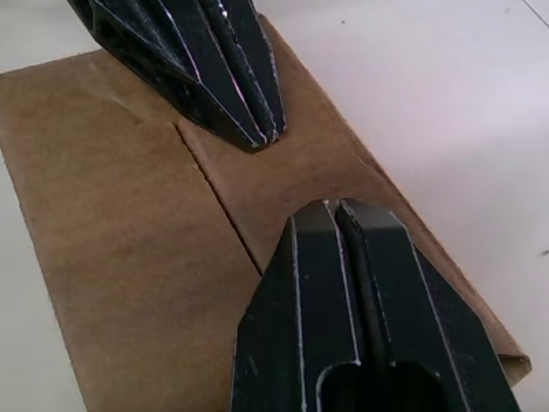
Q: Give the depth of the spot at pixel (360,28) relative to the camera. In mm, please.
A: Roughly 229 mm from the viewpoint.
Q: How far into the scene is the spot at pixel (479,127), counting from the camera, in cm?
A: It's 20.5 cm away.
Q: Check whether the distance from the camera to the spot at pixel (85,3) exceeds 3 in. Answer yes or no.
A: yes
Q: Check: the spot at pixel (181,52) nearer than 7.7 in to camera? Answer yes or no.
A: yes
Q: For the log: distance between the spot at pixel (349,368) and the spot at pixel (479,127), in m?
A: Somewhere around 0.168 m.
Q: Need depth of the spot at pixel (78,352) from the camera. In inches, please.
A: Depth: 3.5 in.
